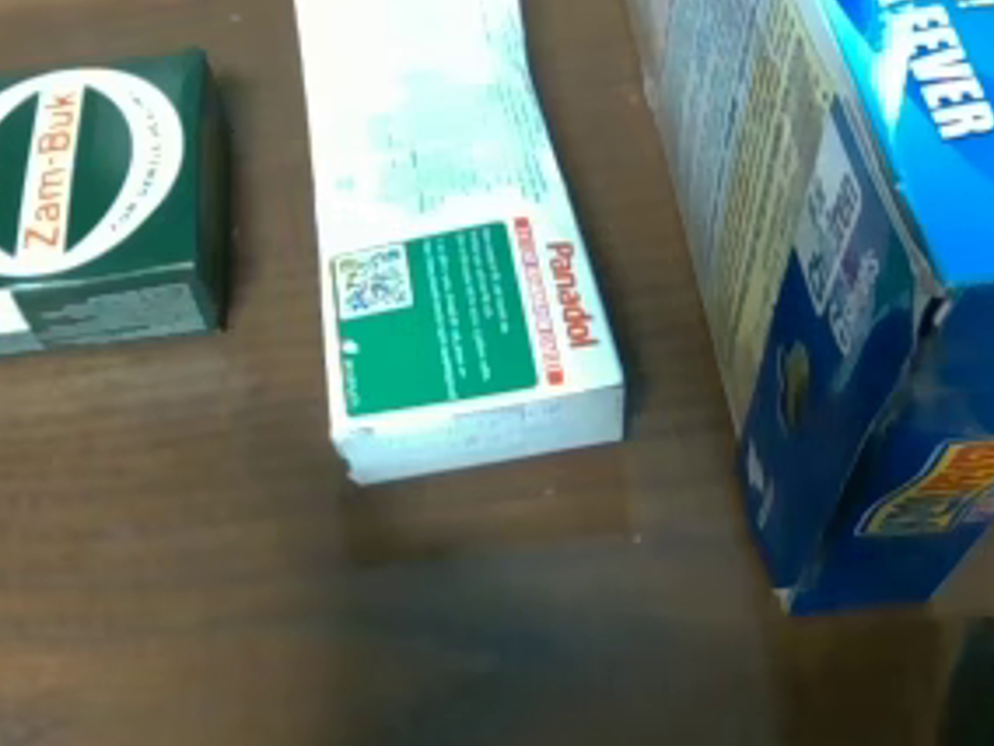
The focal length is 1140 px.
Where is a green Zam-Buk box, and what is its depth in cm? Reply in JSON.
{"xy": [75, 194], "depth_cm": 23.2}
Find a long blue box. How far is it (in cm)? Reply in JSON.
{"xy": [862, 82], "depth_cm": 12.3}
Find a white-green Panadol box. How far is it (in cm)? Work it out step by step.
Location: (460, 208)
Edges: (318, 230), (566, 185)
Apparent span = sqrt((566 - 318)^2 + (230 - 185)^2) = 252 px
True span ≈ 4.8 cm
Depth = focal length * true span / apparent span = 1140 * 4.8 / 252 = 21.7 cm
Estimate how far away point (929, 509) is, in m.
0.151
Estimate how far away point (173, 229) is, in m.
0.224
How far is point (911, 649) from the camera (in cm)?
18.6
